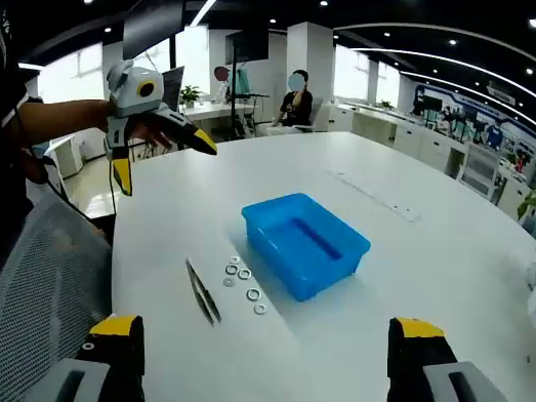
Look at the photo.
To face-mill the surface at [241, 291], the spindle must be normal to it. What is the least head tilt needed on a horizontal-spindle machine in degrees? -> 90 deg
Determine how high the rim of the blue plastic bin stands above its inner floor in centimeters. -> 5.1cm
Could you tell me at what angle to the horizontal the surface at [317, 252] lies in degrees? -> 2 deg
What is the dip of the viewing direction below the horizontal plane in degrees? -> 30 deg
